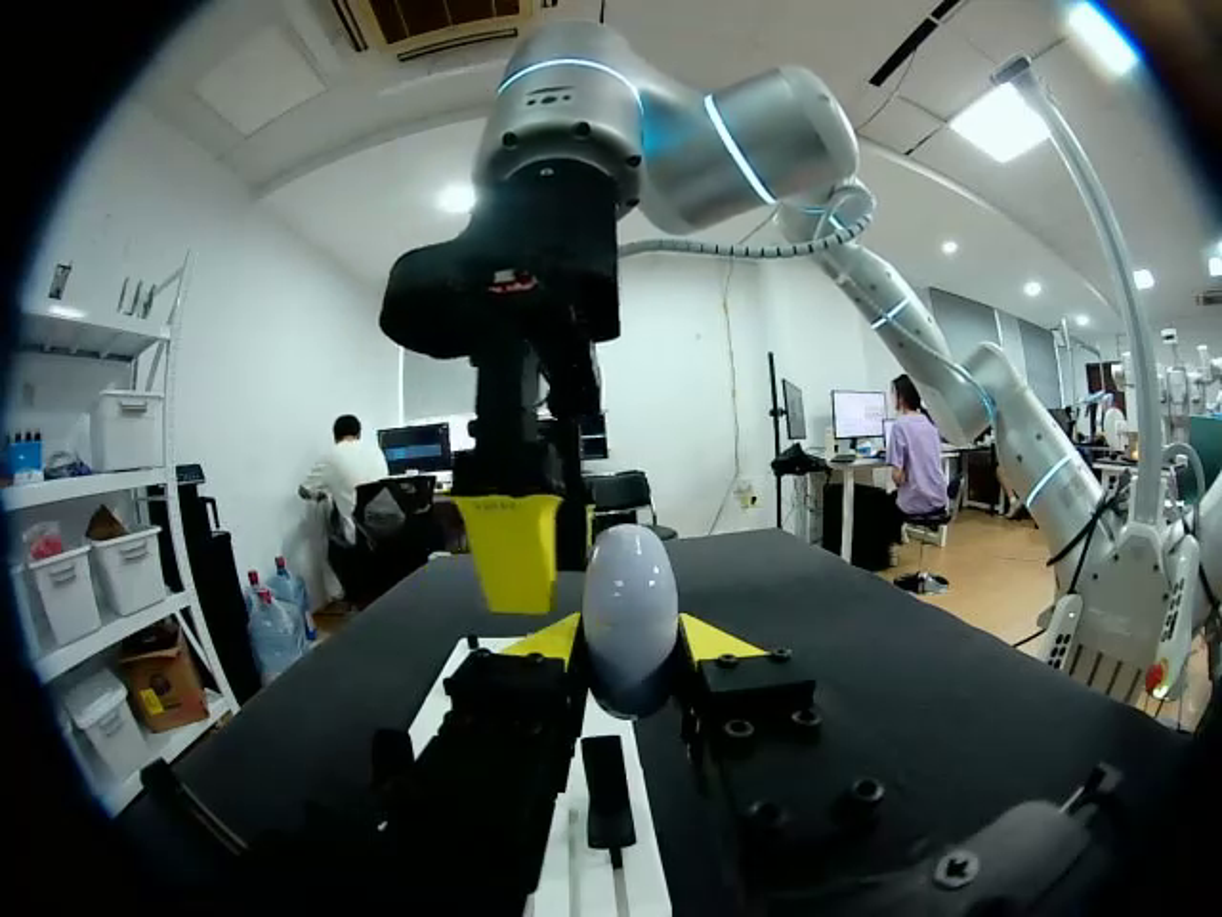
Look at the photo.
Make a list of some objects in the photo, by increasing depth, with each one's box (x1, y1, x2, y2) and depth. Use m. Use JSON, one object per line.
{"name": "black office chair", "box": [894, 476, 962, 594], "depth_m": 1.662}
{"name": "black office chair", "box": [584, 470, 678, 541], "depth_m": 1.708}
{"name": "computer monitor", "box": [783, 380, 808, 439], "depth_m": 2.287}
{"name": "white desk", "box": [827, 447, 960, 564], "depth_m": 2.385}
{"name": "computer monitor", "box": [832, 390, 886, 439], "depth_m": 2.570}
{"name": "computer monitor", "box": [378, 422, 453, 474], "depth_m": 2.642}

